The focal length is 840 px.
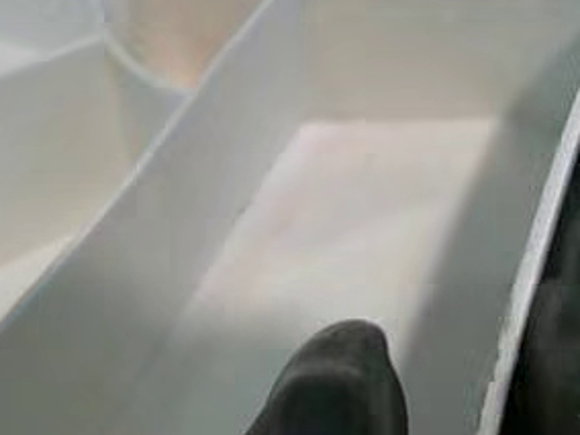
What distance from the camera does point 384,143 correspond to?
17.7 centimetres

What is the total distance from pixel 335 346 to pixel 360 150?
0.094m

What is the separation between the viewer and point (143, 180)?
13.5 cm

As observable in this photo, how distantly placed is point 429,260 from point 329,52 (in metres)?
0.053

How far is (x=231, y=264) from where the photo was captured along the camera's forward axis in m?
0.155

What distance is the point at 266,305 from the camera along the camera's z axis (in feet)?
0.490

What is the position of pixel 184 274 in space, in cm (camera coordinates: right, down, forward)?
(-1.8, 1.0, 14.6)

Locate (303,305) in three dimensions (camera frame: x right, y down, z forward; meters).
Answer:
(0.003, 0.016, 0.148)

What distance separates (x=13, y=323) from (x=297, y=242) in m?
0.065

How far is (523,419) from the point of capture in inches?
3.17

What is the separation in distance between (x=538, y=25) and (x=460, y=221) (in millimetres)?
46

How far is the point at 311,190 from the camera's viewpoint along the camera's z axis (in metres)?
0.169

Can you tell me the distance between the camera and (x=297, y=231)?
0.528 ft

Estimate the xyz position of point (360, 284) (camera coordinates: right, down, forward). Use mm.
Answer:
(13, 12, 149)

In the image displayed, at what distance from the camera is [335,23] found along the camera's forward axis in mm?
175

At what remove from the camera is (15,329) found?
10.6 centimetres
